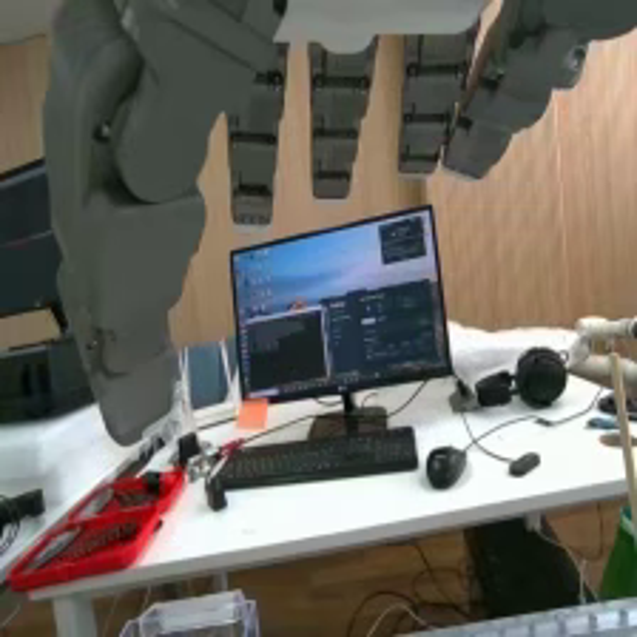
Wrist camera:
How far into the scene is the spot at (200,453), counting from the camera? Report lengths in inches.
About 38.5 inches.

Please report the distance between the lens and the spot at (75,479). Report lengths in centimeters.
About 93.1 centimeters.

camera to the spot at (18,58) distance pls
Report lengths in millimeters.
About 2598 millimeters.

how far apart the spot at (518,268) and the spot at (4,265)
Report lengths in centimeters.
About 249.8 centimeters.

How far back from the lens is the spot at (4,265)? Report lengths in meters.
About 1.159 meters.

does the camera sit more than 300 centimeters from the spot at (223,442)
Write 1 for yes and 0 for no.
0

